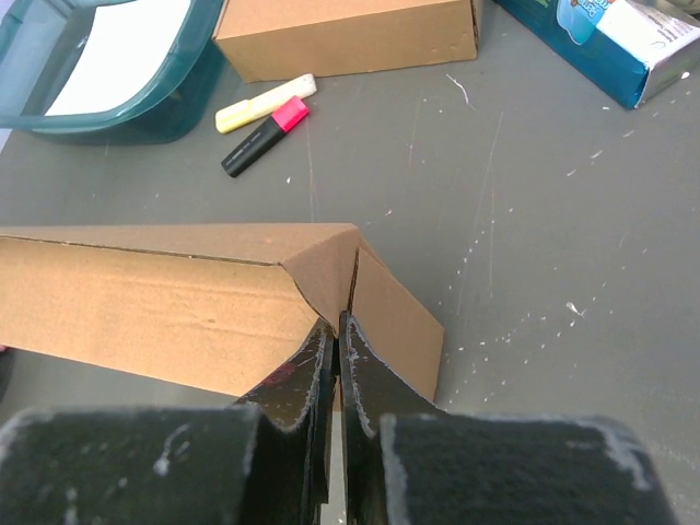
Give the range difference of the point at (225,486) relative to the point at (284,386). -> -0.056 m.
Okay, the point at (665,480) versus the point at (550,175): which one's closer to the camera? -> The point at (665,480).
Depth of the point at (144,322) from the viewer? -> 0.185 m.
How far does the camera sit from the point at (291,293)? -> 0.161 m.
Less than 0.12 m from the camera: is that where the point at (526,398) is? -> No.
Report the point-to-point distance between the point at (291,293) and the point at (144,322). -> 0.072 m.
